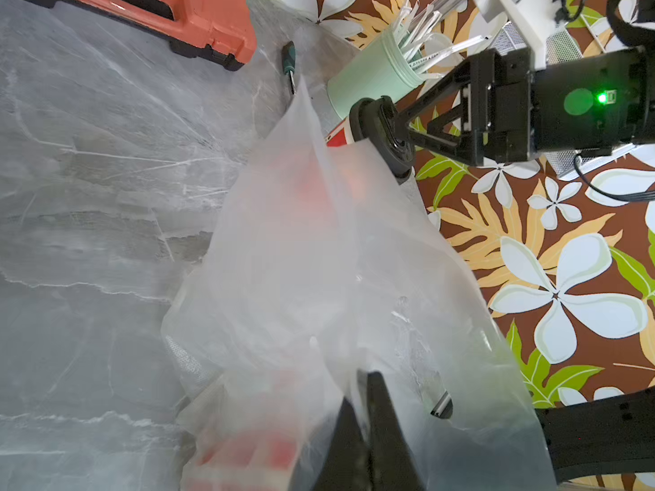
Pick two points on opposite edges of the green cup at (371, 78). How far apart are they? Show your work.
Real span ≈ 15.2 cm
Edge pixels: (332, 105), (403, 57)
Span in the image = sqrt((403 - 332)^2 + (105 - 57)^2) = 86 px
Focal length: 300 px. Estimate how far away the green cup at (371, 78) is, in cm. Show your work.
Distance = focal length * real span / span in the image = 300 * 15.2 / 86 = 53.0 cm
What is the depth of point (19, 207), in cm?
21.8
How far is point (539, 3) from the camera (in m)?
0.211
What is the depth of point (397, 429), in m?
0.071
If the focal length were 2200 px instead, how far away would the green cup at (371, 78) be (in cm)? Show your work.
Distance = focal length * real span / span in the image = 2200 * 15.2 / 86 = 388.8 cm
